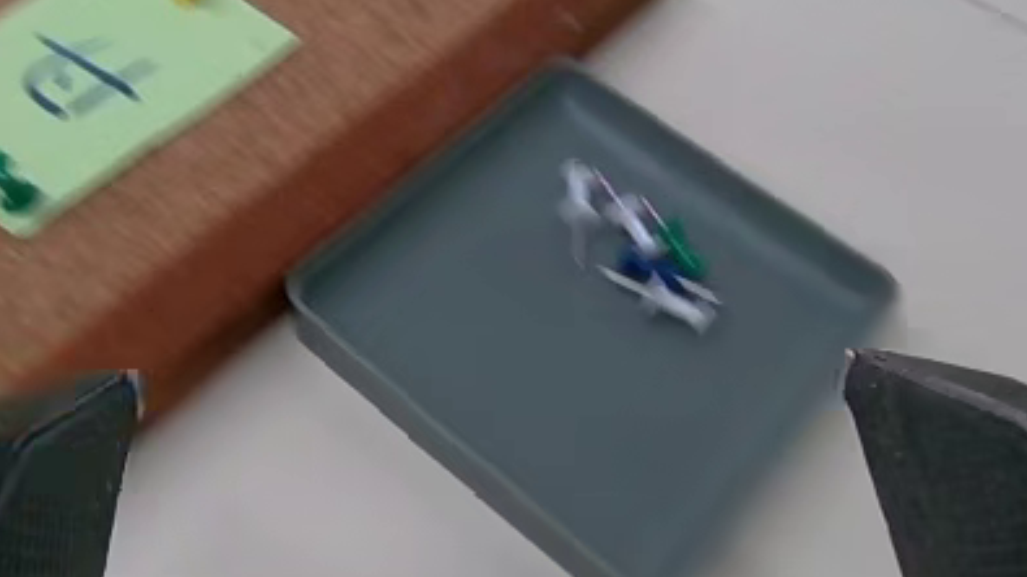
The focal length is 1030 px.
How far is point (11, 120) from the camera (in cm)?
21.2
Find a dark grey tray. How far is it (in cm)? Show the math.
Position in the image: (607, 427)
Endpoints: (400, 188), (771, 456)
Size in pixels = sqrt((771 - 400)^2 + (456 - 188)^2) = 458 px
Actual size ≈ 9.0 cm
Distance from the camera = focal length * actual size / size in pixels = 1030 * 9.0 / 458 = 20.2 cm
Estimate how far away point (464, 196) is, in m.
0.219
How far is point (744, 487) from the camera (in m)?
0.193
